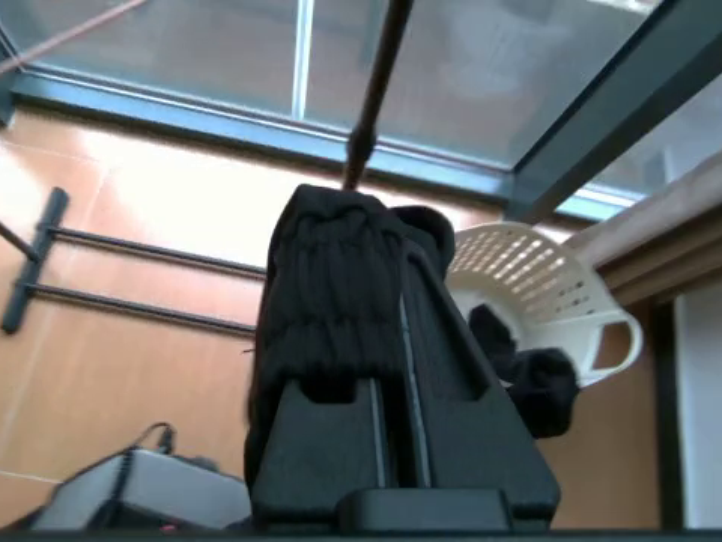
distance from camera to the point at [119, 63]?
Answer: Roughly 124.3 cm.
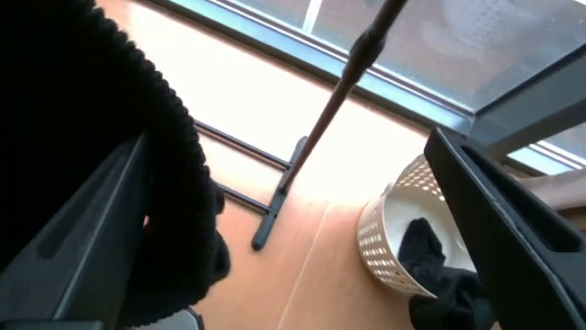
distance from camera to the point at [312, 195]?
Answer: Roughly 117.6 cm.
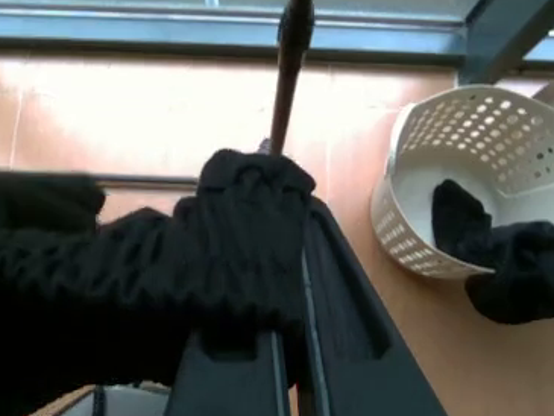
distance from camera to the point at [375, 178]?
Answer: Roughly 125.5 cm.
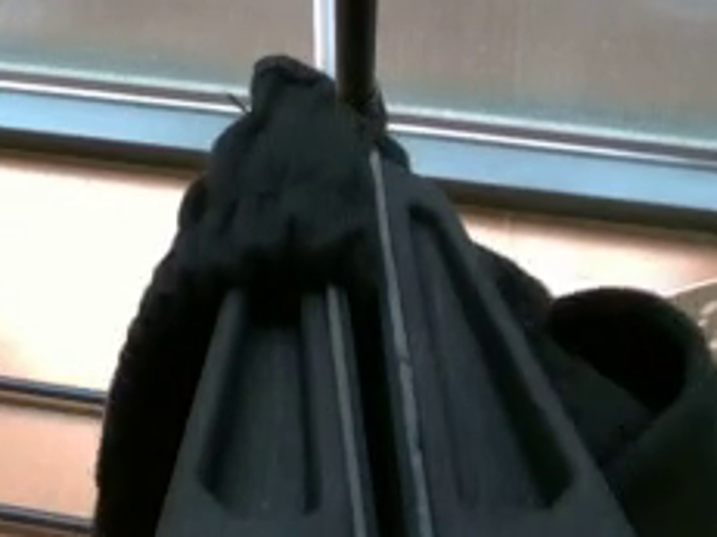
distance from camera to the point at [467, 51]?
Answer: Roughly 124.5 cm.
